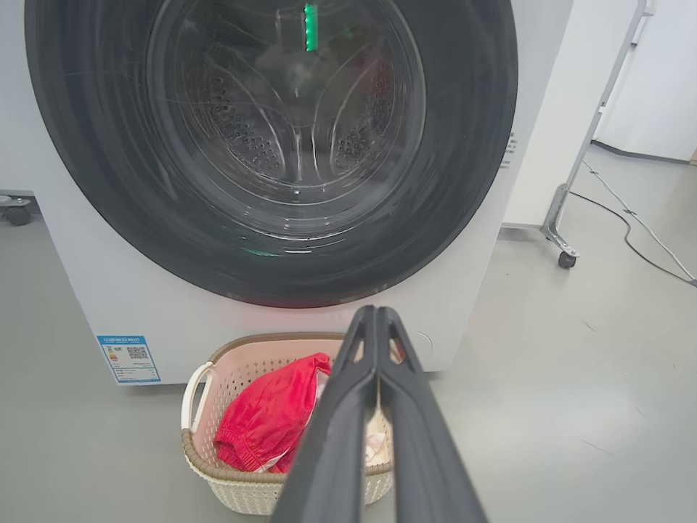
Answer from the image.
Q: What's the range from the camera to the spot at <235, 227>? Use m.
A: approximately 0.443 metres
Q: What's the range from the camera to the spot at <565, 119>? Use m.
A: approximately 1.026 metres
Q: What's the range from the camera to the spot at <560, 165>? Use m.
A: approximately 1.103 metres
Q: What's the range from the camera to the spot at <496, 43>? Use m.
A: approximately 0.345 metres
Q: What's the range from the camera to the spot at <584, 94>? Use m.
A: approximately 0.988 metres
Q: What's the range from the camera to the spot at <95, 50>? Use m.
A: approximately 0.343 metres
